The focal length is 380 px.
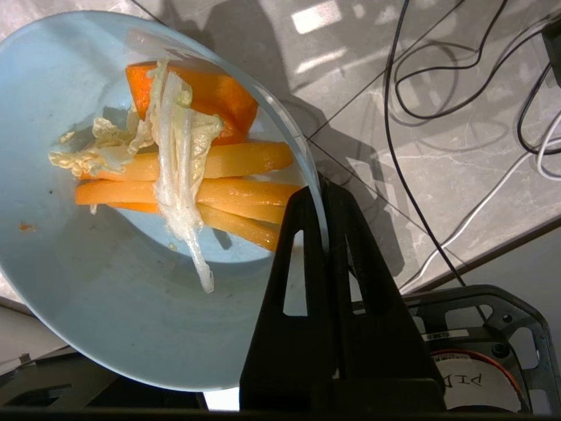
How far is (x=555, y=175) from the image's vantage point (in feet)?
2.35

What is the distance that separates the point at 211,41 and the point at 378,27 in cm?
24.8

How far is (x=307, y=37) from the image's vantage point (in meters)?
0.56

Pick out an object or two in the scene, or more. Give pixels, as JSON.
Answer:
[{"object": "light-blue dish", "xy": [61, 275]}]

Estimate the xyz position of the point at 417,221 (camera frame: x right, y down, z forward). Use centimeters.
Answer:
(30.1, 2.5, 81.8)

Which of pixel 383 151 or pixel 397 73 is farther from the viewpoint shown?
pixel 383 151

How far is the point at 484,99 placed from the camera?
2.010 ft

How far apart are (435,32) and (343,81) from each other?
14.9 cm

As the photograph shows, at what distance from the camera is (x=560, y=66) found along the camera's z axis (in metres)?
0.54

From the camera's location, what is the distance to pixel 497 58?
1.858 feet

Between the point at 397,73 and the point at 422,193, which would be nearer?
the point at 397,73

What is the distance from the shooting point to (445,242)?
33.79 inches

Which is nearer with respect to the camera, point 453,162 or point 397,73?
point 397,73

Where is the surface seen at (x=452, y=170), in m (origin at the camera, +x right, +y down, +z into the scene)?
(0.332, -0.077, 0.717)

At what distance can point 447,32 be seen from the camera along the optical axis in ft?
1.78

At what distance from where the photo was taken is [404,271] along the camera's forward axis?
0.94 m

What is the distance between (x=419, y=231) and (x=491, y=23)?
443mm

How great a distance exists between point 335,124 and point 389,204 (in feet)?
0.75
